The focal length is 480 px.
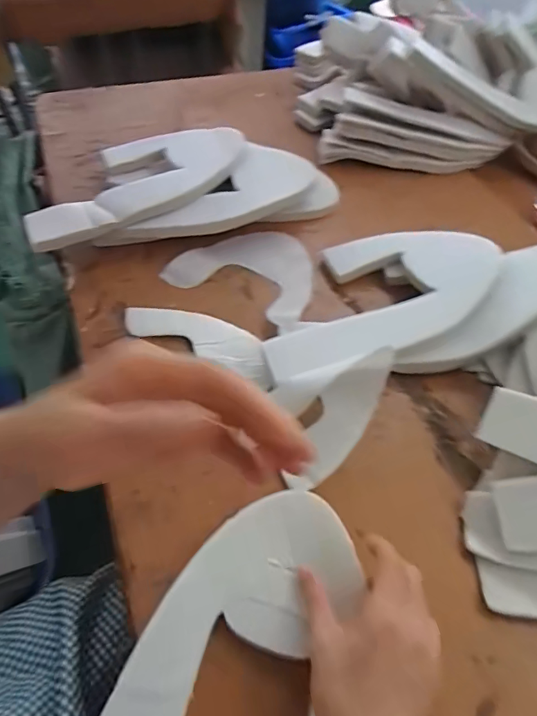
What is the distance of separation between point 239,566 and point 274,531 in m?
0.040

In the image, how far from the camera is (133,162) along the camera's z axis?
2.266 feet

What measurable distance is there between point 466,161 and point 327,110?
0.266 meters

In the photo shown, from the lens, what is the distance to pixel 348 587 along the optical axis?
0.394 metres

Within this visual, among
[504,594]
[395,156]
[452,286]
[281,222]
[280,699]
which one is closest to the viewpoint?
[280,699]

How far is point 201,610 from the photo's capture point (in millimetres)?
397

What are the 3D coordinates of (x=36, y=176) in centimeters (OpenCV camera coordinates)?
(-37.0, -29.7, 72.3)

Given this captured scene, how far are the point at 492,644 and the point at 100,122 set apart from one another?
0.892 metres

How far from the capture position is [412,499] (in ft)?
1.575

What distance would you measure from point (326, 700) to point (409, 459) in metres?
0.228

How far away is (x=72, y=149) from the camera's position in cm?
75.8

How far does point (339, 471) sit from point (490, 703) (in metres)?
0.199

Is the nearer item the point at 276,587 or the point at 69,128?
the point at 276,587

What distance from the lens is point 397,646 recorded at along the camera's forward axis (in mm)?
344

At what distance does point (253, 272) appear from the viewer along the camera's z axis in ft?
2.056

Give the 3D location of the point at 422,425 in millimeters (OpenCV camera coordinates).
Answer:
(163, 64, 521)

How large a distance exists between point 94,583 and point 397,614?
0.306m

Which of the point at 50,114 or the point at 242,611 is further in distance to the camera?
the point at 50,114

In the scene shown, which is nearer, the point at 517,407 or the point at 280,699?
the point at 280,699

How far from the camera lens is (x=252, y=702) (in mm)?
378

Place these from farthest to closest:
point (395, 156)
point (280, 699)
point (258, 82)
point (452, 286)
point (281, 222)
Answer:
point (258, 82) > point (395, 156) > point (281, 222) > point (452, 286) > point (280, 699)

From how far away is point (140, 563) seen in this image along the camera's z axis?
0.424m

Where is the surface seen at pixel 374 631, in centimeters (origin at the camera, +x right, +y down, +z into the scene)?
(7.2, 17.9, 35.0)
